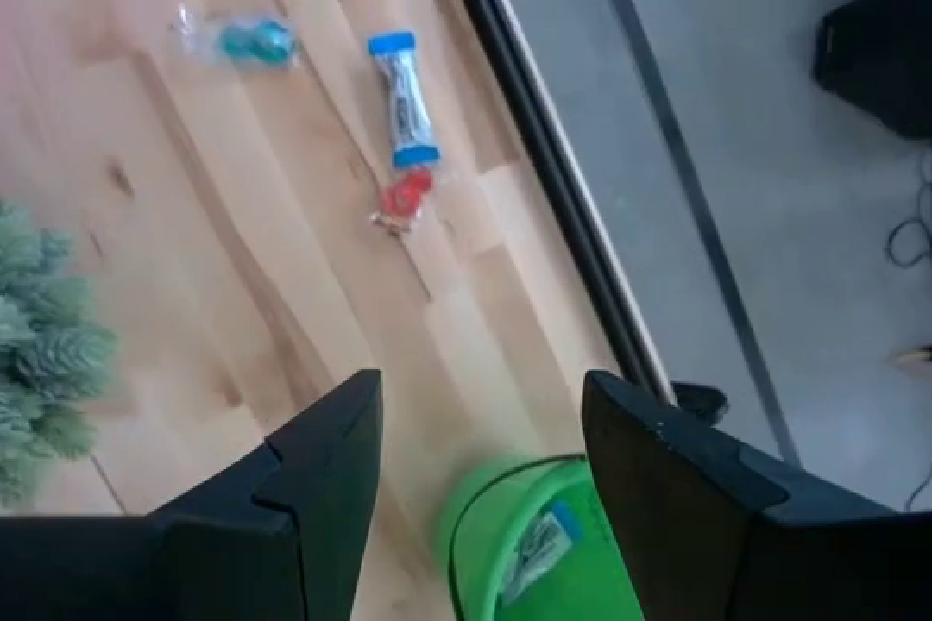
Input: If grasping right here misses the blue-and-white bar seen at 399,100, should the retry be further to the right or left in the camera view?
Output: Left.
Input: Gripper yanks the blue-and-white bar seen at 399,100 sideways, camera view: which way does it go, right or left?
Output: Right.
